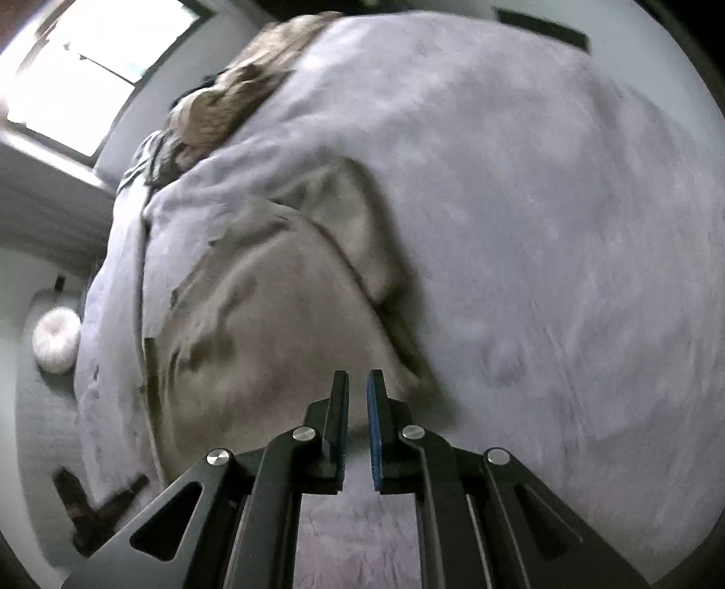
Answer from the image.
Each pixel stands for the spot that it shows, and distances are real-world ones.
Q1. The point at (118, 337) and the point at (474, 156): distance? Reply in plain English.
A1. A string stretched from the point at (118, 337) to the point at (474, 156) would measure 0.723 metres.

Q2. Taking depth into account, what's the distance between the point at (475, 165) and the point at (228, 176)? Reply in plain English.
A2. Between the point at (475, 165) and the point at (228, 176), the distance is 0.334 metres.

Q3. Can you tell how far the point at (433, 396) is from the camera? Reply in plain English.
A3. Looking through the camera, the point at (433, 396) is about 0.160 metres away.

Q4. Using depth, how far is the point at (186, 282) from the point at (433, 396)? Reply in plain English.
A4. The point at (433, 396) lies at a distance from the point at (186, 282) of about 0.361 metres.

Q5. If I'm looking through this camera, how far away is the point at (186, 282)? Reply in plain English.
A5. The camera sees the point at (186, 282) at a depth of 0.352 metres.

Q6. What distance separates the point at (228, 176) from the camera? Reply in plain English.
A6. The estimated depth of the point at (228, 176) from the camera is 0.344 metres.

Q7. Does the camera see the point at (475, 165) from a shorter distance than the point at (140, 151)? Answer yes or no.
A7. yes

